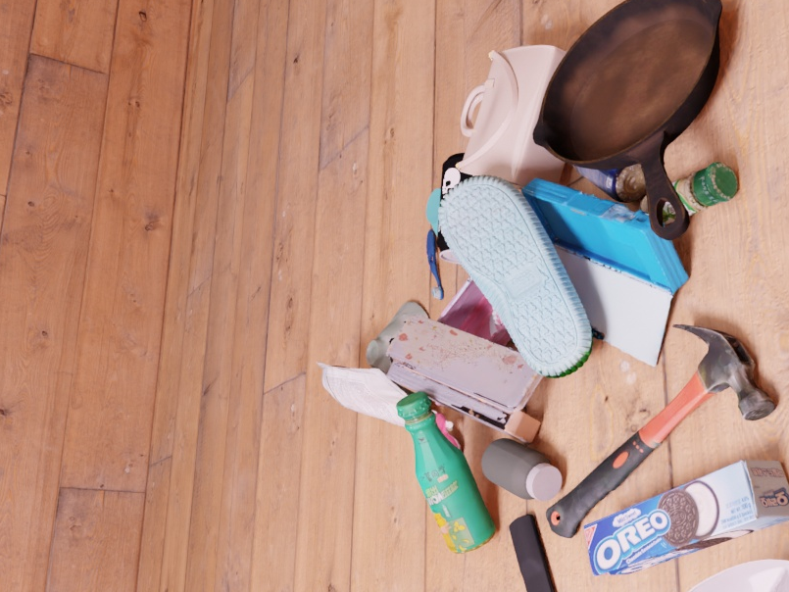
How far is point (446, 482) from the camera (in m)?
1.11
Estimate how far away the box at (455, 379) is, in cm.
115.6
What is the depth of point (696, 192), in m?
0.92
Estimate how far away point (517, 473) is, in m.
1.06
